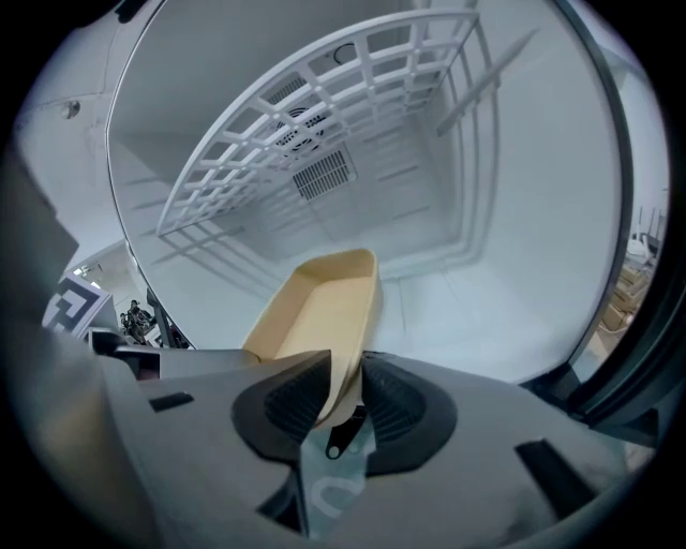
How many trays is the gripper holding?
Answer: One
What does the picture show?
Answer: A gripper holds a tan tray by its edge in front of an open, white, fridge-like compartment with a wire-style rack inside.
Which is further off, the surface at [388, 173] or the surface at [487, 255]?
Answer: The surface at [388, 173]
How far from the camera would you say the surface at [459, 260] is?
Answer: About 19.3 centimeters
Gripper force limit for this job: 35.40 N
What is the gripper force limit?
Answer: 35.40 N
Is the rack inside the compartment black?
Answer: No, it's white.
